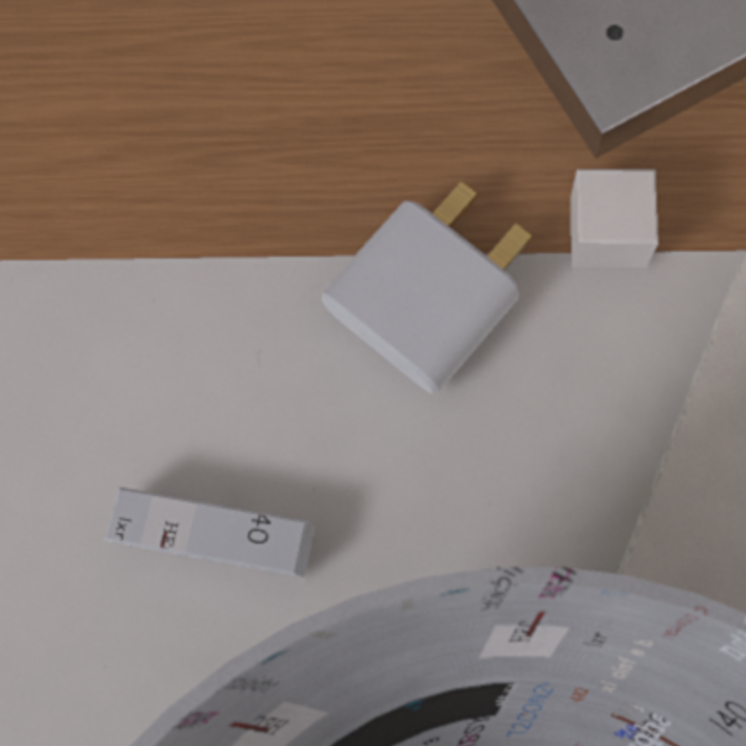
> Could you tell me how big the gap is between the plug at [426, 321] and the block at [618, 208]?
1.3 centimeters
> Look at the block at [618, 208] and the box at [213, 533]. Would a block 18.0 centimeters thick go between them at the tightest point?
Nope
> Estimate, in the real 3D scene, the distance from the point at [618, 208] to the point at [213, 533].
15.1 centimeters
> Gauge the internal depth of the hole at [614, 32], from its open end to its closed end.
0.5 centimeters
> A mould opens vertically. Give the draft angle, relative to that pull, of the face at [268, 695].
17°
